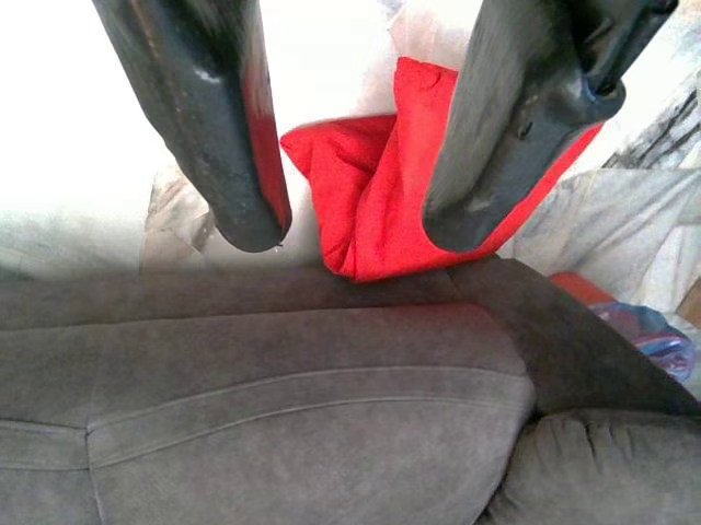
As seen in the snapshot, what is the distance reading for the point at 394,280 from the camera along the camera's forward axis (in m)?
0.714

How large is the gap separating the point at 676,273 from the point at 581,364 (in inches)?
30.33

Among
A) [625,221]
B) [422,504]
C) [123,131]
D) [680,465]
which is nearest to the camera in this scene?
[680,465]

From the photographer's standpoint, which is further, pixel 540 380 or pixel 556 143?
pixel 540 380

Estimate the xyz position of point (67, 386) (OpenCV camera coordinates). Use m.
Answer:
(-0.299, 0.131, 0.449)

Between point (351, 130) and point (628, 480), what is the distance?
0.562m

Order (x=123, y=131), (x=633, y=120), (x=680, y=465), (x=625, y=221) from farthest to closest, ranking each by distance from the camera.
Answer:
(x=625, y=221) → (x=633, y=120) → (x=123, y=131) → (x=680, y=465)

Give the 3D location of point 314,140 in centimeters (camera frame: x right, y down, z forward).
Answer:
(-5.8, -18.4, 65.7)

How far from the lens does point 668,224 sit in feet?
3.327

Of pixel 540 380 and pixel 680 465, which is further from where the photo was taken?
pixel 540 380

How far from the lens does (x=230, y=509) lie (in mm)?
456

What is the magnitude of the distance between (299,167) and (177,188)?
0.200 meters

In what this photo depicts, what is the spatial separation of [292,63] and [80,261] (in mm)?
487

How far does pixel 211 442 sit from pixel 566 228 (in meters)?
0.834

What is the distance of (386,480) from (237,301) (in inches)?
12.18

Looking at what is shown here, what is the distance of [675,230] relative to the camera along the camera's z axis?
1.029 metres

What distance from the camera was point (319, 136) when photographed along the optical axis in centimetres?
65.7

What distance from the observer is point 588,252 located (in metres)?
1.003

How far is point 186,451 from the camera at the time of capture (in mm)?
442

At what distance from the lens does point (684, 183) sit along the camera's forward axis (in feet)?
3.123

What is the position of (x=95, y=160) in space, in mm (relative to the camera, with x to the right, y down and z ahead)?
(-387, -153, 645)

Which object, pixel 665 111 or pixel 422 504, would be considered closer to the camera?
pixel 422 504

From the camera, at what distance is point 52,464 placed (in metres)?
0.418
